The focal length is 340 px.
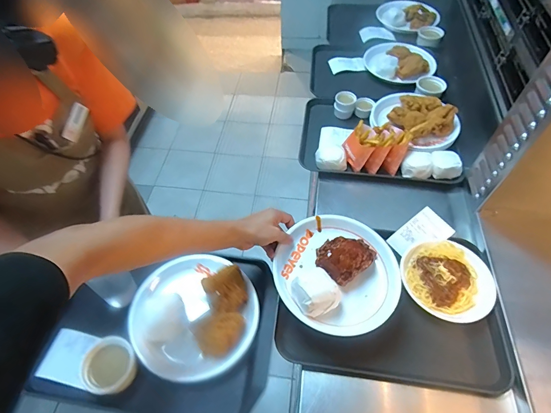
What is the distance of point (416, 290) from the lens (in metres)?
0.67

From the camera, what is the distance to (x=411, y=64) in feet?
3.46

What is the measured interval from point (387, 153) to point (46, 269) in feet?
2.38

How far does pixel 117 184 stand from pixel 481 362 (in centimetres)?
81.1

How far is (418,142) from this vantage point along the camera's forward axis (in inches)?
34.81

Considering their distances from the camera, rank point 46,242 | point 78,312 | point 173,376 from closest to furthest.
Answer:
point 46,242, point 173,376, point 78,312

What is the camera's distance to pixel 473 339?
632mm

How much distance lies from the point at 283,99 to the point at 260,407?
170.5 cm

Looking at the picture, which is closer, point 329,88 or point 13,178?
point 13,178

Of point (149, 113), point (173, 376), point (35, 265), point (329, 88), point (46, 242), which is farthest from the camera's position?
point (149, 113)

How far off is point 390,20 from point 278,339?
3.869ft

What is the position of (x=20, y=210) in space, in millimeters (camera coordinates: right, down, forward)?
(-550, 8, 705)

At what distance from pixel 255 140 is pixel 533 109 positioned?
1.57 m

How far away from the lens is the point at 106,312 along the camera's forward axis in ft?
2.13

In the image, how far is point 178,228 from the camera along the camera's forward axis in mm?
447

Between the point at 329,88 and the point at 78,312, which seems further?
the point at 329,88

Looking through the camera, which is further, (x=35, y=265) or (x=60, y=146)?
(x=60, y=146)

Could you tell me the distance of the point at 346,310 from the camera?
596 millimetres

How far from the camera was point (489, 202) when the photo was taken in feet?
2.82

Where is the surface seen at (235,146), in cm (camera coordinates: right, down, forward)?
(-24.2, -35.9, 202.3)

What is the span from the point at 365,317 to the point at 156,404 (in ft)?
1.21

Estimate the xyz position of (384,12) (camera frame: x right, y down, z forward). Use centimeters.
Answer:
(39.1, -70.2, 124.0)

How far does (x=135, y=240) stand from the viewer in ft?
1.32
